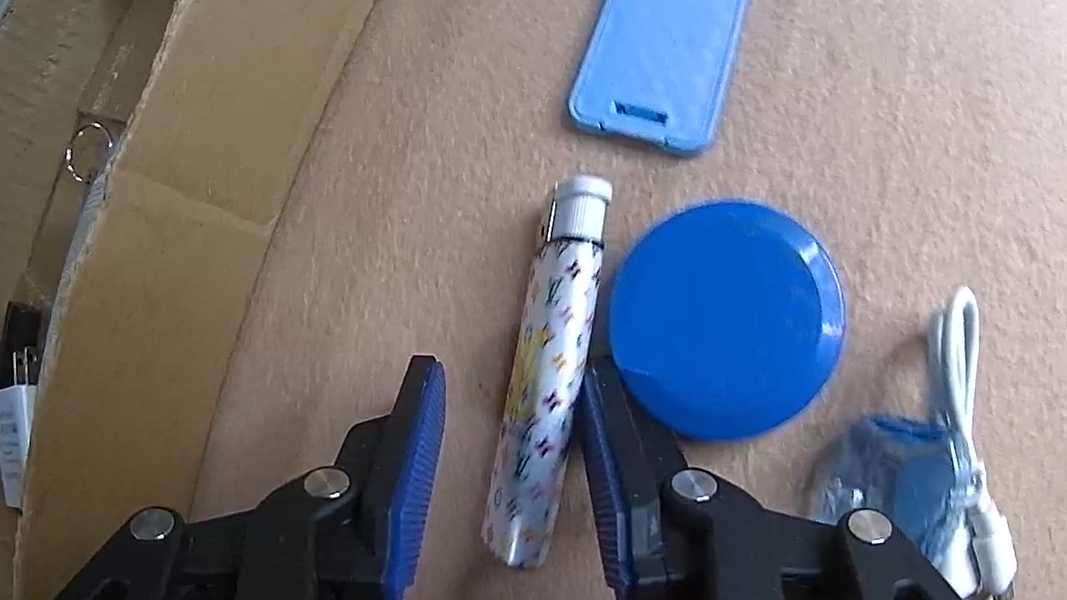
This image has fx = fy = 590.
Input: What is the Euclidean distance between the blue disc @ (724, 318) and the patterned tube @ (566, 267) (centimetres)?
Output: 3.4 centimeters.
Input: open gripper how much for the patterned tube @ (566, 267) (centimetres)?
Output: 1.4 centimeters.
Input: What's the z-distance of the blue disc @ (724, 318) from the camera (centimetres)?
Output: 10.8 centimeters.
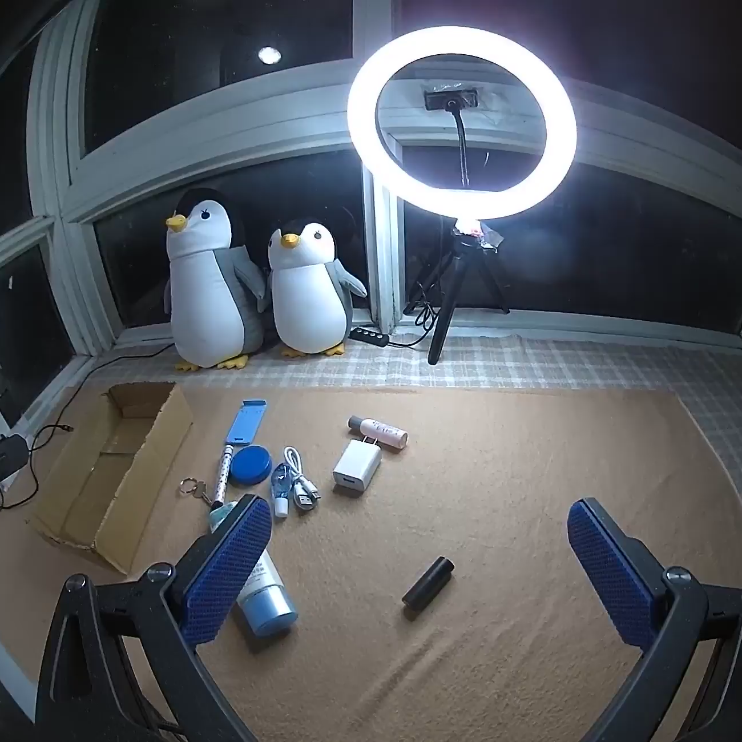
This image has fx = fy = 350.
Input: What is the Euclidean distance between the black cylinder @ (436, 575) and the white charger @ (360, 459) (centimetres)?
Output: 14.1 centimeters.
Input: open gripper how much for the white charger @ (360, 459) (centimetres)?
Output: 3.7 centimeters.
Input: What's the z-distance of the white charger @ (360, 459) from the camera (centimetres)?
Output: 34.9 centimeters.
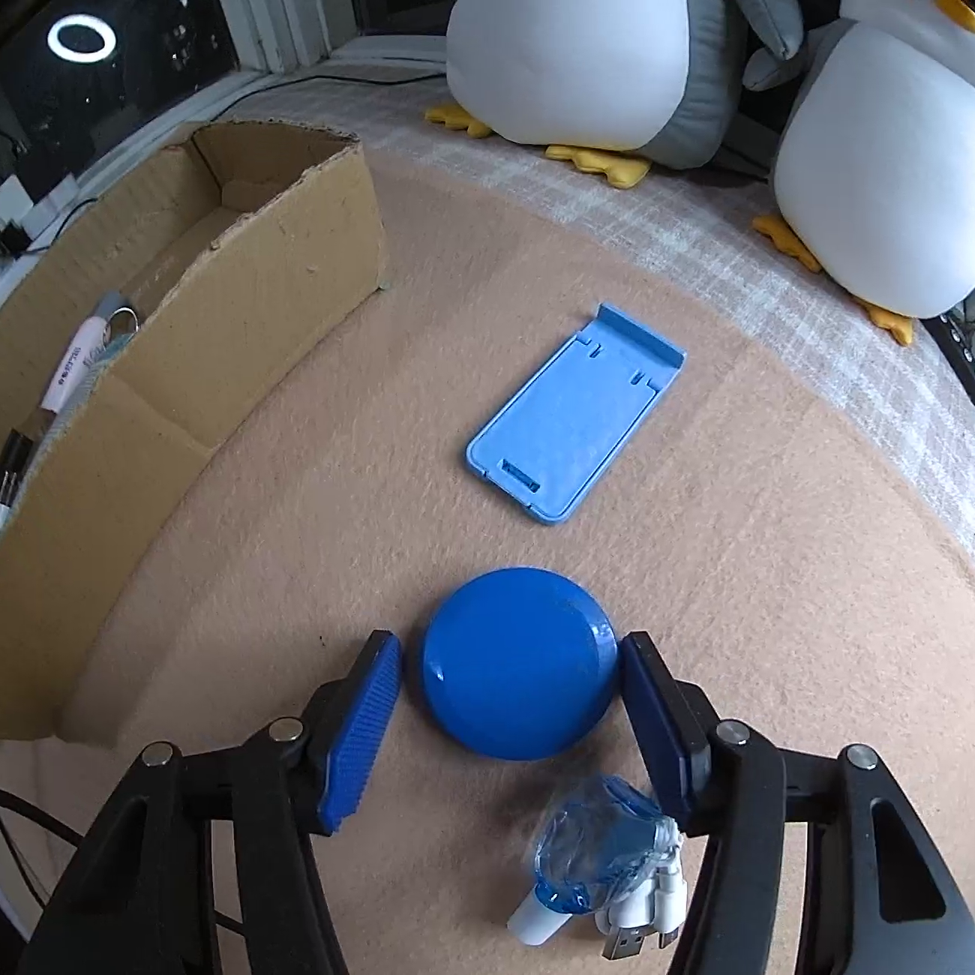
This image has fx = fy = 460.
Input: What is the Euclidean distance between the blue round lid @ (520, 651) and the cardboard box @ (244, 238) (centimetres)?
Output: 13.0 centimeters.
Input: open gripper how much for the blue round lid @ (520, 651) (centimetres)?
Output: 4.8 centimeters.
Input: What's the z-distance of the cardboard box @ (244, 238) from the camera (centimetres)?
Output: 9.1 centimeters.
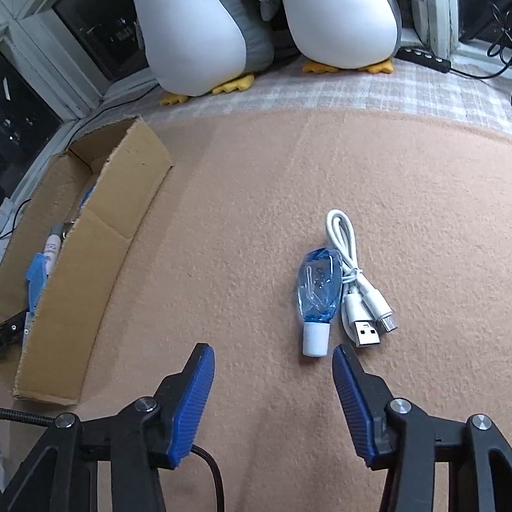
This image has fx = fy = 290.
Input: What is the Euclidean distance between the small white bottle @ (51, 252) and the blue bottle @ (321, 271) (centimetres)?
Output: 29.0 centimeters.
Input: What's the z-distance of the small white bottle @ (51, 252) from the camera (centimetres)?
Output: 24.7 centimeters.
